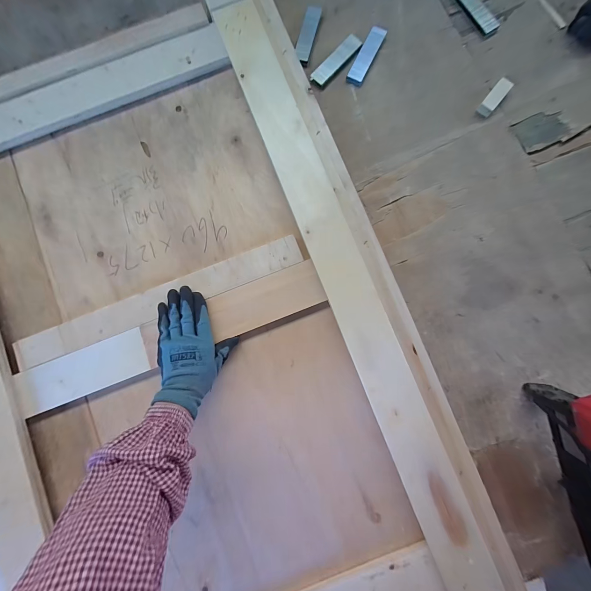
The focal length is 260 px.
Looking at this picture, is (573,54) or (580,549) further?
(573,54)

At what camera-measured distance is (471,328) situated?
1.390 ft

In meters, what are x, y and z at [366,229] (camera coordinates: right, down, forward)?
(0.110, -0.102, 0.401)

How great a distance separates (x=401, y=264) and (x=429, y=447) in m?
0.272

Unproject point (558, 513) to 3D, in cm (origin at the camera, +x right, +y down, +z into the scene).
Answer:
(40.9, 33.9, 40.5)

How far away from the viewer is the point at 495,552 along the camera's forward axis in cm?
36.6

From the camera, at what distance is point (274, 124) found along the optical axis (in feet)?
1.348

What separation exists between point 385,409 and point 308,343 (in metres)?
0.144

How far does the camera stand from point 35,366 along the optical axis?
1.319ft

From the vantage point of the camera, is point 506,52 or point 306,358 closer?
point 306,358

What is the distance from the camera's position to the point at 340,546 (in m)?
0.386

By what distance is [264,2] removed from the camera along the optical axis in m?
0.435

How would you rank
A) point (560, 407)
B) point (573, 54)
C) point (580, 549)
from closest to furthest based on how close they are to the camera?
point (560, 407) → point (580, 549) → point (573, 54)

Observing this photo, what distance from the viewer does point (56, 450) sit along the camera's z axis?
40.2cm

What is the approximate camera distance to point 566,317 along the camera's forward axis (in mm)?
417

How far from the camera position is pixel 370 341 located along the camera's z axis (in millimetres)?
383

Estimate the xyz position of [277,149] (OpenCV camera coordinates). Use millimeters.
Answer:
(-29, -227, 407)

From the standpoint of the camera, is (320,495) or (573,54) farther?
(573,54)

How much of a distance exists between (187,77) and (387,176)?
0.388m

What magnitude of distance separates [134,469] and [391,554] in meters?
0.372

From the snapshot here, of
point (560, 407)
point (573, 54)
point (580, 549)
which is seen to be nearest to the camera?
point (560, 407)

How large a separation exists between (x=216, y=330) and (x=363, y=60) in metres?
0.527

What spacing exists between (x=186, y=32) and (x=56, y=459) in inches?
28.64
